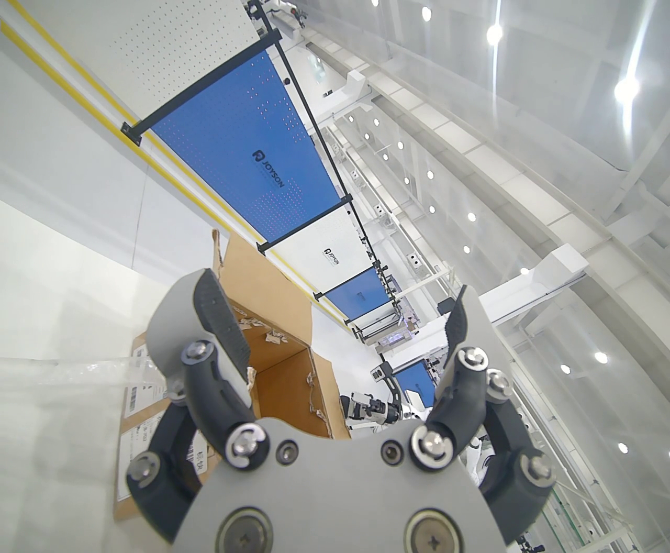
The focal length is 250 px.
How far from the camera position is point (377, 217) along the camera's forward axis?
897.7 cm

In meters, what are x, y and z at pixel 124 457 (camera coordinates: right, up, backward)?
(-0.263, -0.219, -0.280)

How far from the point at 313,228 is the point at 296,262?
571 mm

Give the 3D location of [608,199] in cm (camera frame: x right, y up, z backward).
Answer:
(665.1, 191.9, -570.0)

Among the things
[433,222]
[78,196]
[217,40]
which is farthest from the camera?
[433,222]

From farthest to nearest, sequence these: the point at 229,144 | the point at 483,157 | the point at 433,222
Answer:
the point at 433,222 > the point at 483,157 > the point at 229,144

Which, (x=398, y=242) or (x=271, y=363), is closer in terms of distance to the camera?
(x=271, y=363)

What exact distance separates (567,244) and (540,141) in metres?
3.06

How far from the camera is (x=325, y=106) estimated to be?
31.457ft

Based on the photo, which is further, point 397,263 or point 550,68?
point 397,263

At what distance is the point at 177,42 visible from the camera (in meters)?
1.34

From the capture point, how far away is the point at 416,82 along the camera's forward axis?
877.1 cm

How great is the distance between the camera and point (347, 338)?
15.784 ft

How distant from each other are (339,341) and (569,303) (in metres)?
6.96

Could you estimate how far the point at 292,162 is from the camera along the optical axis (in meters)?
2.14

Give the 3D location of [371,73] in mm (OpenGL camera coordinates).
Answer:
(1224, 8271, -9850)

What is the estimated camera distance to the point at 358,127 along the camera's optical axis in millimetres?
10352

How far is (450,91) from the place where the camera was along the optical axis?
7.90 meters

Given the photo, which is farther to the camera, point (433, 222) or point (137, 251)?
point (433, 222)

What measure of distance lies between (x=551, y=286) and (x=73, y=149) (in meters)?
8.45

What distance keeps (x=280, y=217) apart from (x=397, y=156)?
8.59 metres

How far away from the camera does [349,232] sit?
3077 millimetres

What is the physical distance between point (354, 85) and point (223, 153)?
10.11 metres
